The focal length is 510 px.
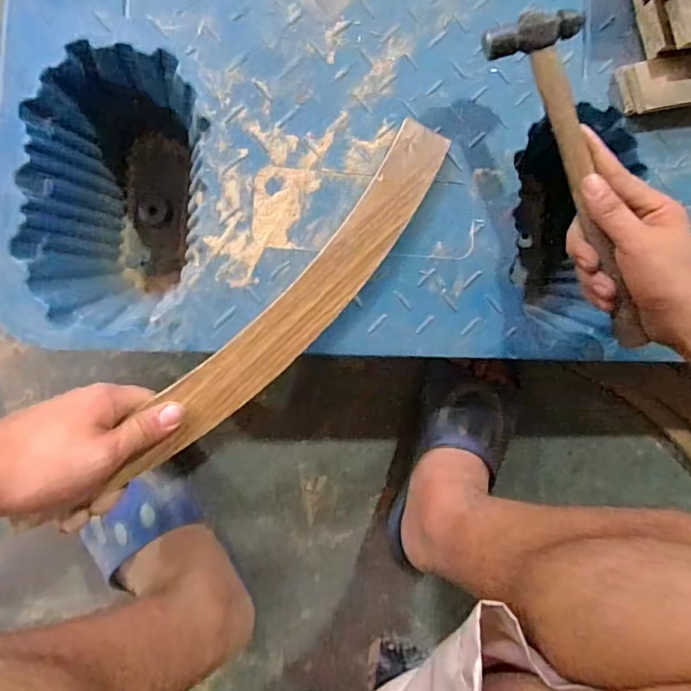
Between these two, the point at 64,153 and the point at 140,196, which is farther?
the point at 140,196

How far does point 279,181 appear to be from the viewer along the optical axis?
1.397 ft

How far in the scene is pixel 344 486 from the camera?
0.607 meters

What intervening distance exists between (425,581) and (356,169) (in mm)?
463

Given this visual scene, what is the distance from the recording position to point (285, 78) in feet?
1.370

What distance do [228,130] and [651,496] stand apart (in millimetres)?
663

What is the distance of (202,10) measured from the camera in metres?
0.404

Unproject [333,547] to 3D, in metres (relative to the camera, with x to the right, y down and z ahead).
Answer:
(-0.009, 0.222, 0.611)

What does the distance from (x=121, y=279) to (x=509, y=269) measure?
0.388 metres

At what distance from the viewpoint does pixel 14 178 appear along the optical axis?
15.98 inches

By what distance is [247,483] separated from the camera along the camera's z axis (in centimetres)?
59.6

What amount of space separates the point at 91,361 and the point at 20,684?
0.329 m

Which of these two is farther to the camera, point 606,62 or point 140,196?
point 140,196

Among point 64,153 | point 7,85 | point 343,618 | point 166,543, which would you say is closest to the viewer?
point 7,85

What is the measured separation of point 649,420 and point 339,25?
0.584m

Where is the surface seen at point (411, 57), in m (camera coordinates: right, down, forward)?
(0.059, -0.259, 0.424)

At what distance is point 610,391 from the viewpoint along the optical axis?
0.627m

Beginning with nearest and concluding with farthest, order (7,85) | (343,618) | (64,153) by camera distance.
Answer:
(7,85) < (64,153) < (343,618)

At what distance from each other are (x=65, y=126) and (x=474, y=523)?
19.02 inches

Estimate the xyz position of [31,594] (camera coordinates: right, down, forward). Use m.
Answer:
(-0.309, 0.242, 0.578)

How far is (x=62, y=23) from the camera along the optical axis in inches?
15.51

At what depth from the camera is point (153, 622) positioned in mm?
438

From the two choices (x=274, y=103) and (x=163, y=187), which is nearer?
(x=274, y=103)
